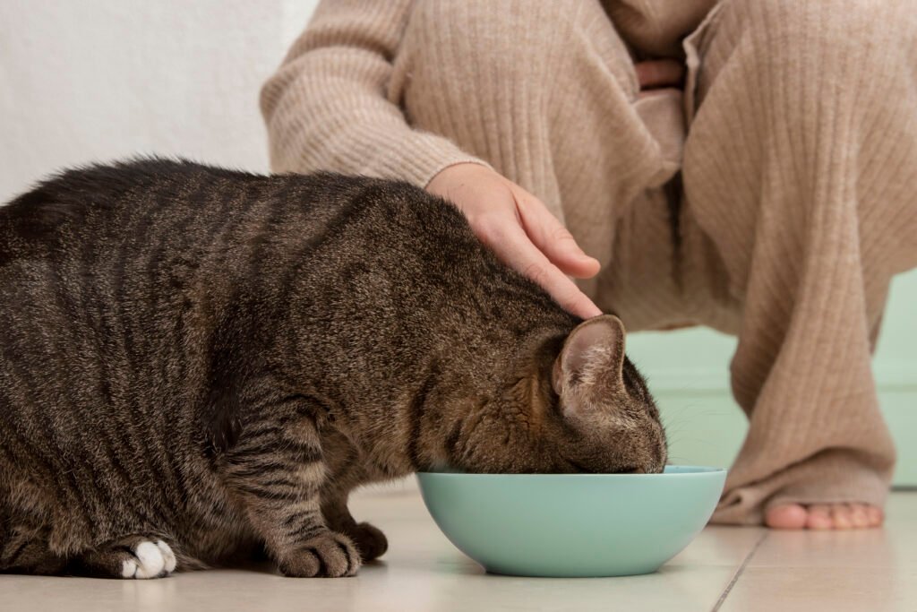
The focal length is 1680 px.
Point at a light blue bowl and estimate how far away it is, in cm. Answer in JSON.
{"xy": [574, 518], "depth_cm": 86.3}
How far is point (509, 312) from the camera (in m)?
0.935
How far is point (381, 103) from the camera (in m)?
1.144
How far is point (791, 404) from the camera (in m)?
1.121
